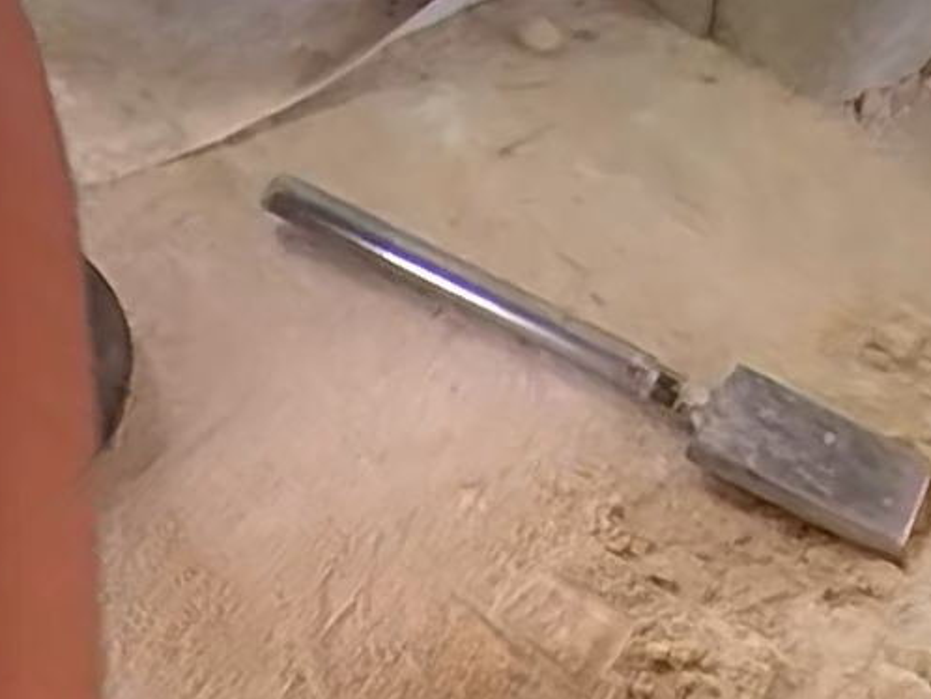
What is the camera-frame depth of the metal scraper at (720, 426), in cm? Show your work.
Edge pixels: (267, 189), (920, 516)
Physical size across the line of sight ≈ 30.6 cm
Size in the image = √((920 - 267)² + (516 - 189)²) = 730 px
Focal length ≈ 1150 px
Depth = focal length × physical size / size in the image = 1150 × 30.6 / 730 = 48.2 cm
